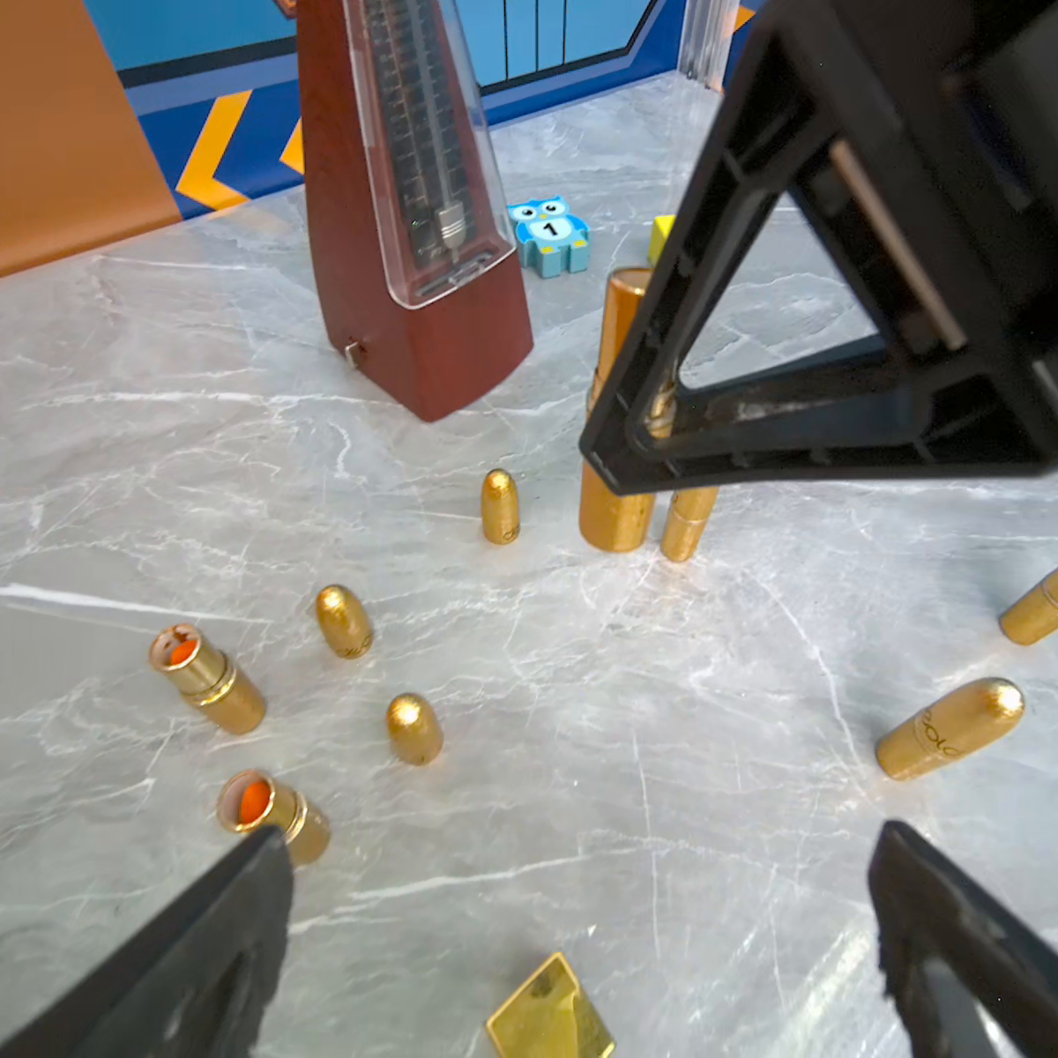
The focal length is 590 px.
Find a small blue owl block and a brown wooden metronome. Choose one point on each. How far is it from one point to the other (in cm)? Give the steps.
Small blue owl block: at (553, 236), depth ≈ 42.6 cm
Brown wooden metronome: at (412, 248), depth ≈ 28.9 cm
Difference in the image plane ≈ 9.0 cm
Depth difference = 42.6 - 28.9 = 13.7 cm
Distance = sqrt(difference in the image plane^2 + depth difference^2) = sqrt(9.0^2 + 13.7^2) = 16.4 cm
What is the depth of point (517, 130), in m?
0.556
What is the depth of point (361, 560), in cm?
29.0
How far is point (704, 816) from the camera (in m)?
0.237
